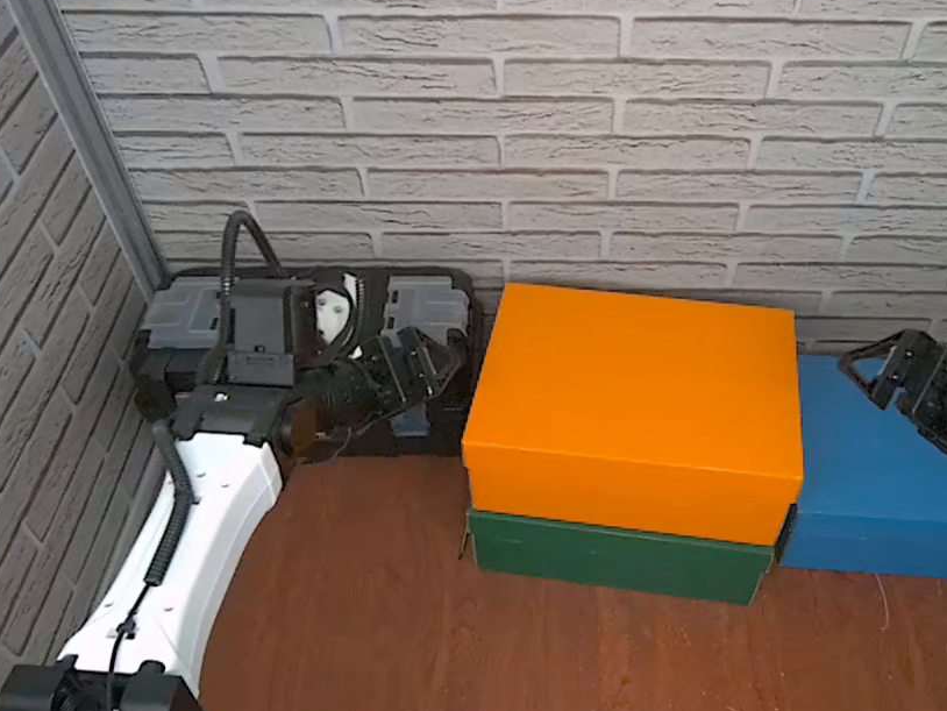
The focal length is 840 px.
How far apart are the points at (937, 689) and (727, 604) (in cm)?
24.3
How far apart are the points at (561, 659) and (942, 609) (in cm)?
45.4
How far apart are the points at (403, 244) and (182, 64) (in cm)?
32.1
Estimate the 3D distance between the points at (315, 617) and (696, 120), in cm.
73.0
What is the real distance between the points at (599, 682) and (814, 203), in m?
0.650
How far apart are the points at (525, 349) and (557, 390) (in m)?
0.068
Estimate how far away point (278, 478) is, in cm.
58.8
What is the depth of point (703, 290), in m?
1.184
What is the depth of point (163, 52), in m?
0.920
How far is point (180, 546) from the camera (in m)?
0.501
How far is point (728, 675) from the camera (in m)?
0.937
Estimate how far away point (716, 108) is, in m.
0.971
